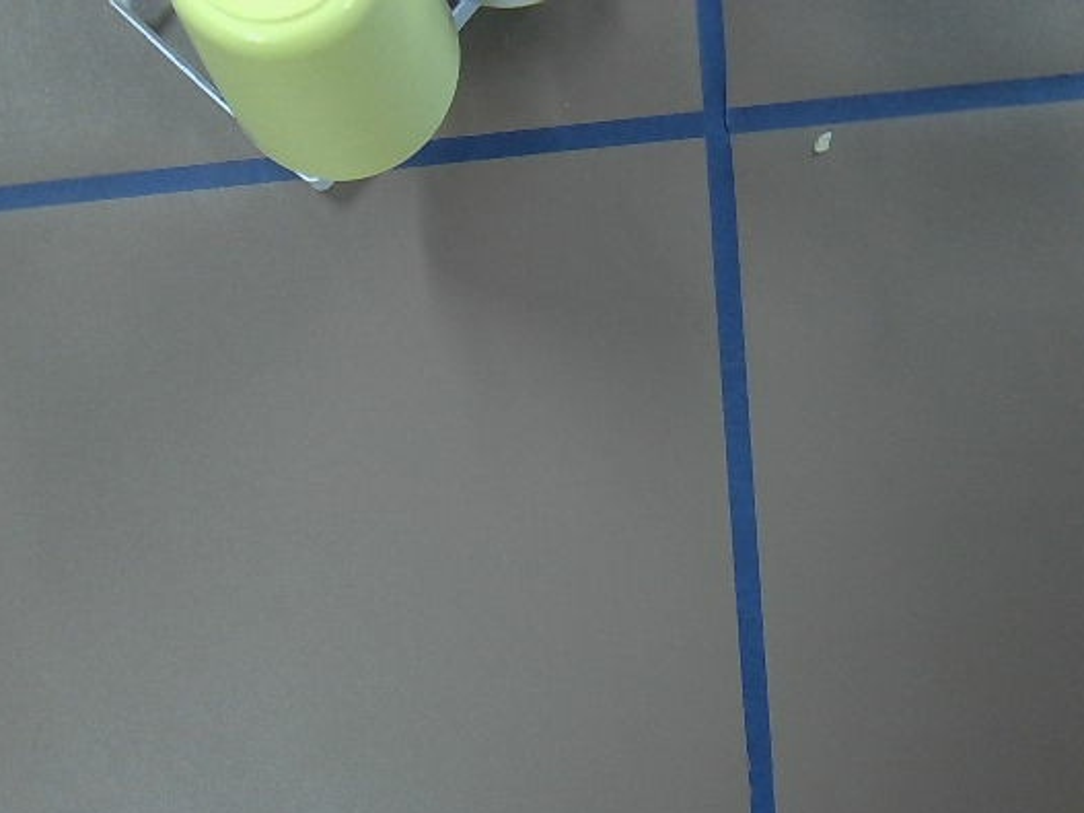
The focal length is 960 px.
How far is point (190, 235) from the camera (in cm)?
38.4
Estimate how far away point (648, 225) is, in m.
0.372
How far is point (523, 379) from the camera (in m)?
0.379
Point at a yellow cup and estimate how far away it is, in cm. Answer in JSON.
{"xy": [338, 87], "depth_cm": 25.7}
